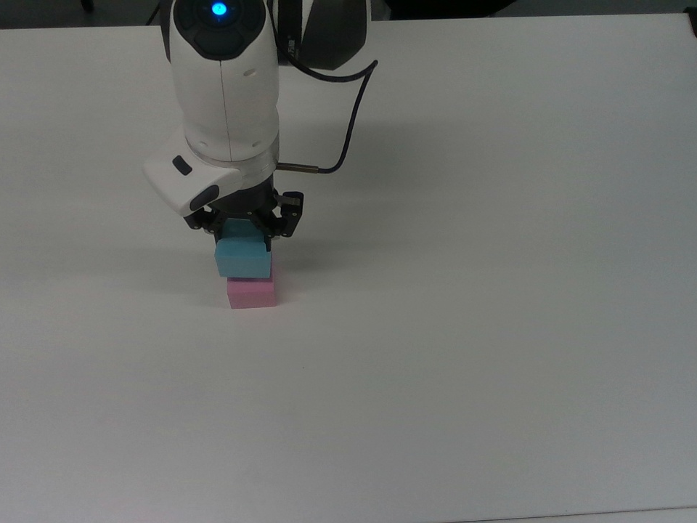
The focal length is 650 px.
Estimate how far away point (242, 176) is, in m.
0.591
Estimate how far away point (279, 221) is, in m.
0.748
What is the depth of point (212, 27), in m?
0.470
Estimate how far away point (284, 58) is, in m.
0.579
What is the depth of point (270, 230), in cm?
74.0
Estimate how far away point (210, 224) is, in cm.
72.7
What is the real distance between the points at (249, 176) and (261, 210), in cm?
11.1
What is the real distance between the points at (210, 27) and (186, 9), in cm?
2.3
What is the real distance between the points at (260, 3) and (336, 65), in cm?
12.9
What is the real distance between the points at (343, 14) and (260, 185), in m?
0.179
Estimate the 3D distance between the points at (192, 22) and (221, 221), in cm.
28.0
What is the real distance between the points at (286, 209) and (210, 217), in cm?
9.8
